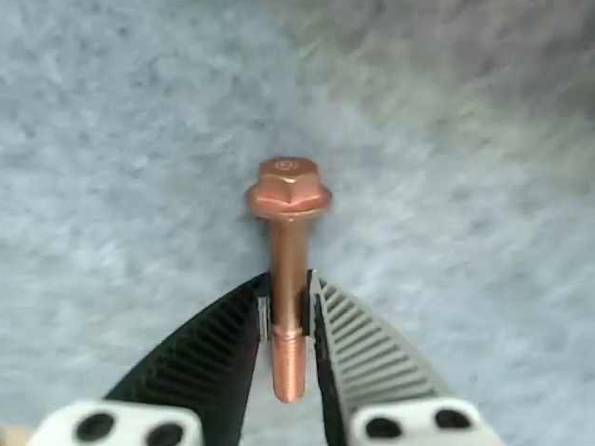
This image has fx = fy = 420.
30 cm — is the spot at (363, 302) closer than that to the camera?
yes
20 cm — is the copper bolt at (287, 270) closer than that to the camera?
yes
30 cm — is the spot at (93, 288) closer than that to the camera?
yes
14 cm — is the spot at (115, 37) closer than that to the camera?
yes
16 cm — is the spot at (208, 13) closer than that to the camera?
yes
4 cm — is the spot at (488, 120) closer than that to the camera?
no
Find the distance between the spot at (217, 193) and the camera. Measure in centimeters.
10.6
